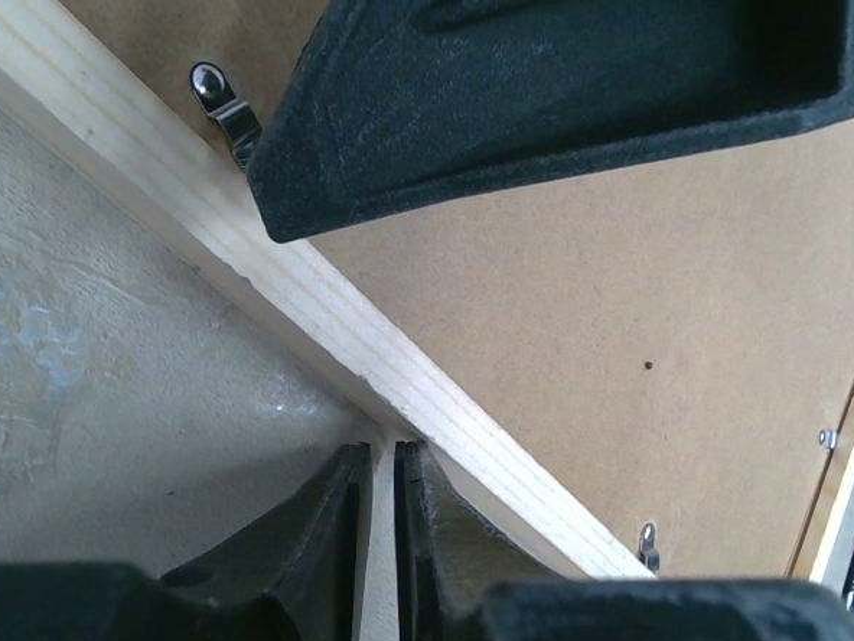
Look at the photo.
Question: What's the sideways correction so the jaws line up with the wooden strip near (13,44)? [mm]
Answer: Left 51 millimetres.

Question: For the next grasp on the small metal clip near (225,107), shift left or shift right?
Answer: Left.

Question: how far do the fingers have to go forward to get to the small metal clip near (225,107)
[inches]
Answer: 1.3 inches.

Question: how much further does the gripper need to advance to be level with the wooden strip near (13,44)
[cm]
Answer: 1.3 centimetres.

